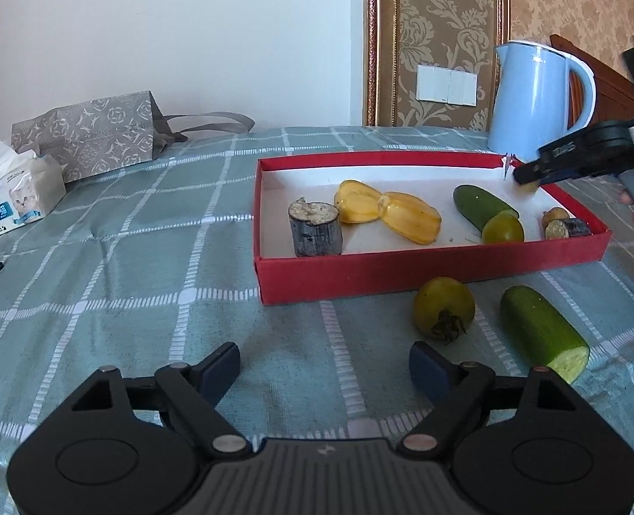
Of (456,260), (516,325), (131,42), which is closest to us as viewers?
(516,325)

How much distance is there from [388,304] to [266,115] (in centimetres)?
68.3

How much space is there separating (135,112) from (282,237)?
14.51 inches

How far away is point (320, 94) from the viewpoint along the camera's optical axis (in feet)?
2.40

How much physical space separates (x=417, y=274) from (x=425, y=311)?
3.7 centimetres

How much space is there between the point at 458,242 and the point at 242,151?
0.35 meters

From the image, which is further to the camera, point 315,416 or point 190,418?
point 315,416

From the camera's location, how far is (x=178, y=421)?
7.2 centimetres

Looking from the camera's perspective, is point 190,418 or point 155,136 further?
point 155,136

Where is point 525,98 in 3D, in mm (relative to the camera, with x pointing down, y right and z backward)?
(-283, 360, -432)

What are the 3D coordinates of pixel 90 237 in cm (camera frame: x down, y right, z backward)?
(-2.3, -23.0, -27.2)

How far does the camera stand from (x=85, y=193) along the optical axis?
382 mm

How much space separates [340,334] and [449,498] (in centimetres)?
13.2

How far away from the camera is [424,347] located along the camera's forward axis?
0.12 meters

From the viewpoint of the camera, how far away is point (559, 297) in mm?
192

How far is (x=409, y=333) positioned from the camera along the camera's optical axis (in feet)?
0.57

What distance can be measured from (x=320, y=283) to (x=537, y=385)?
132 mm

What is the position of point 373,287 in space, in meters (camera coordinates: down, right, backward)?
(0.018, 0.034, -0.194)

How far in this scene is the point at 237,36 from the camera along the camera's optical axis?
0.62 meters

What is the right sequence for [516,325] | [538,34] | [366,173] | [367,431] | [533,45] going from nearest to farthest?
[367,431] → [516,325] → [366,173] → [533,45] → [538,34]

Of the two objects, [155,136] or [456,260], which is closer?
[456,260]

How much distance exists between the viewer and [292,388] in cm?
14.5

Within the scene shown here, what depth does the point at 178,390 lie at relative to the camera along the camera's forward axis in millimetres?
79
